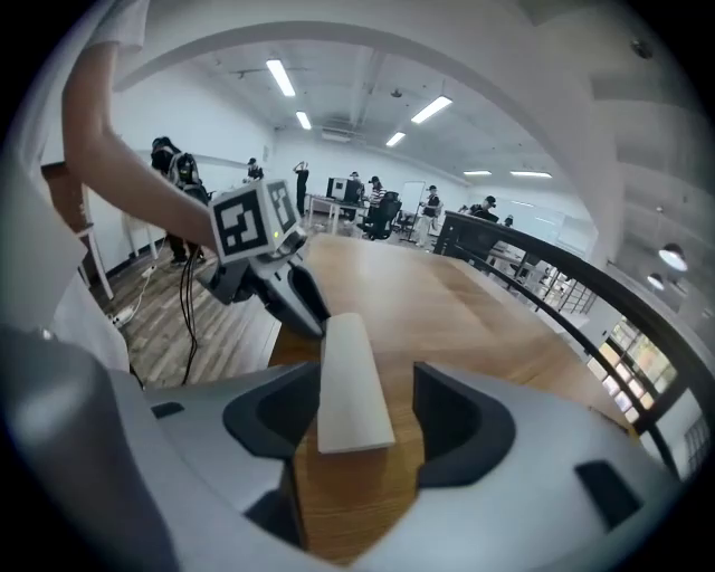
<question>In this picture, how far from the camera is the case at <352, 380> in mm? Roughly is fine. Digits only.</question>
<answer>151</answer>
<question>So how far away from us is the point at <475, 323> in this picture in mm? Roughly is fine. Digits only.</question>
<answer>346</answer>
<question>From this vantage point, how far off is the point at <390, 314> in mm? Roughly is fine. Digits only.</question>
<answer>317</answer>
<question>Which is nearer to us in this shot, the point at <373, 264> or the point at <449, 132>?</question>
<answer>point at <373, 264></answer>
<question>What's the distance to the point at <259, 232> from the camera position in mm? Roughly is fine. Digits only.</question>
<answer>135</answer>
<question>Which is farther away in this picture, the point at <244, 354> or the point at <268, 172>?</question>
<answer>point at <268, 172></answer>
